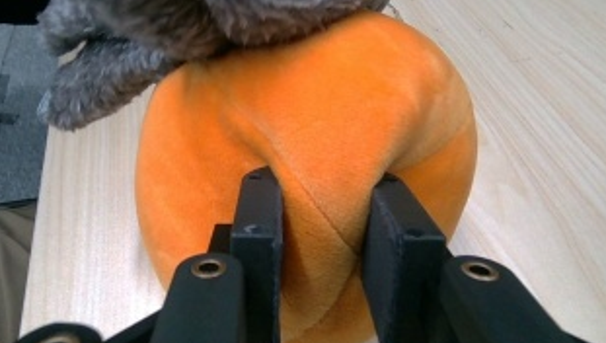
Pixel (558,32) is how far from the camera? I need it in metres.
Roughly 0.343m from the viewpoint.
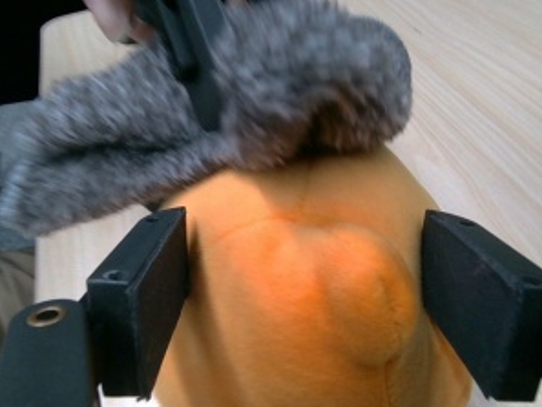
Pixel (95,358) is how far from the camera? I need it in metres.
Roughly 0.061m from the viewpoint.
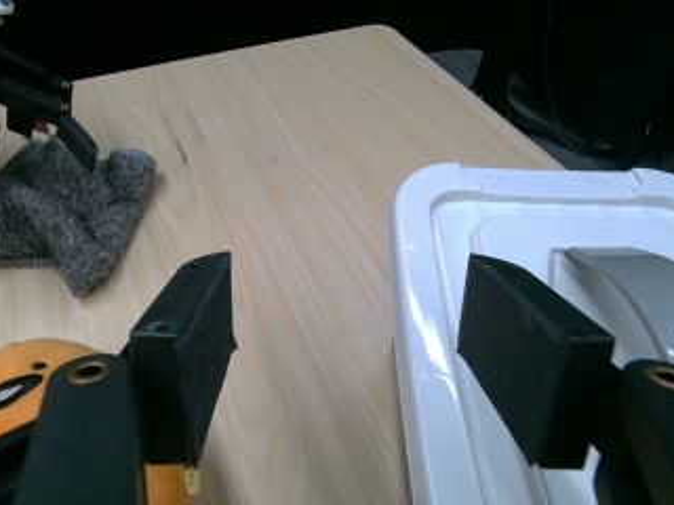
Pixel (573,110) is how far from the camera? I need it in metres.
Roughly 1.591m from the viewpoint.
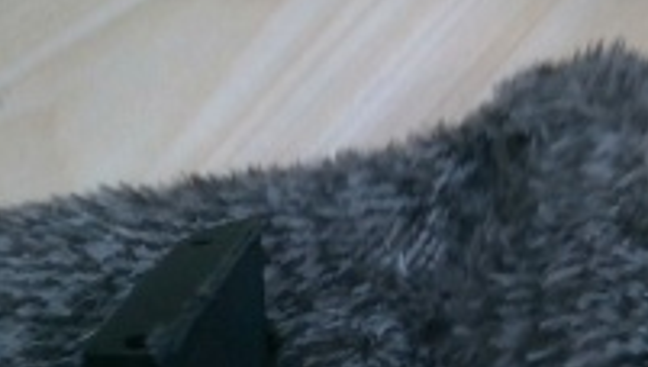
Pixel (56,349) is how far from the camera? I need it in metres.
Roughly 0.096m from the viewpoint.
